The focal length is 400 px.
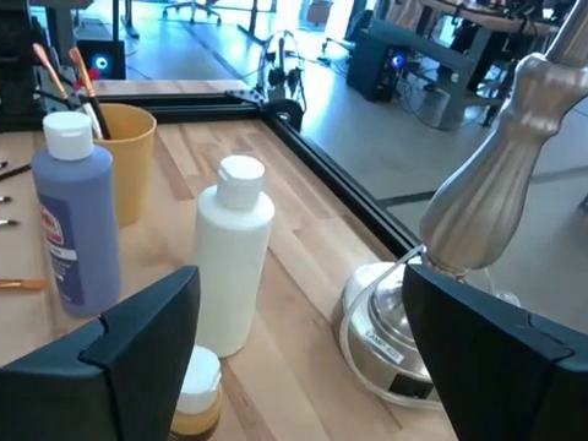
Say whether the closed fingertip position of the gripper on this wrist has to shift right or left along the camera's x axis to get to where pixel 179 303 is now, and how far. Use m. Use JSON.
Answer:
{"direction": "left", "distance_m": 0.030}

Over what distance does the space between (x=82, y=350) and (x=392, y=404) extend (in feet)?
0.985

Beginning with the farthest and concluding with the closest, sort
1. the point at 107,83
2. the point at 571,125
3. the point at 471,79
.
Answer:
the point at 571,125 > the point at 471,79 > the point at 107,83

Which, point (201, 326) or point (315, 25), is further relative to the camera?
point (315, 25)

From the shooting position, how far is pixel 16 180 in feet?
1.421

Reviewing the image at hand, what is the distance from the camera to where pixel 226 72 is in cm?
309.8

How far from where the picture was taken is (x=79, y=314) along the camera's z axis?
0.310 meters

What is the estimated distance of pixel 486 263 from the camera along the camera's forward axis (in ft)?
0.913

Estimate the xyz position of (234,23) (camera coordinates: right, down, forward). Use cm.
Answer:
(-66.2, -218.0, 437.2)

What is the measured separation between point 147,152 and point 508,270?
1943mm

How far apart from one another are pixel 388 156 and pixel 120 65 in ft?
5.483

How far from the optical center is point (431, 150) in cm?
286.5

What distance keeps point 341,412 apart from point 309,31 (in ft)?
15.609

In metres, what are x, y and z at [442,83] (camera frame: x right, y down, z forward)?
(1.207, -1.112, 3.294)

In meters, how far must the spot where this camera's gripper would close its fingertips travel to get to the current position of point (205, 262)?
0.162

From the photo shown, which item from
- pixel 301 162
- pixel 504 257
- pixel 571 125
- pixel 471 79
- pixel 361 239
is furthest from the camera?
pixel 571 125

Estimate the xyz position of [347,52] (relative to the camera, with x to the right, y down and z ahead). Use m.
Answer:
(0.567, -1.808, 4.298)

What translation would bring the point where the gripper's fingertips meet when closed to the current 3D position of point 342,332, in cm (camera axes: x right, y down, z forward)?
(3.4, 7.5, 22.3)

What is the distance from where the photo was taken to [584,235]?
229.9 centimetres

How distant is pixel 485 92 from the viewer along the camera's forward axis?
11.337 ft

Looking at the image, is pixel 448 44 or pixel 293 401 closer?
pixel 293 401

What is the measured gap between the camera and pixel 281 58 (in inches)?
95.99

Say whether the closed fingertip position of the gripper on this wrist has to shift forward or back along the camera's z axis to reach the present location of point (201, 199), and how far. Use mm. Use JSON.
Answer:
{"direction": "forward", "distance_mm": 140}

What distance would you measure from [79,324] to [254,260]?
0.166 meters

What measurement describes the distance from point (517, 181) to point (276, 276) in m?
0.229

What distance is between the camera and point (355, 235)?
0.478m

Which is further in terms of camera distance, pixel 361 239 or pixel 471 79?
pixel 471 79
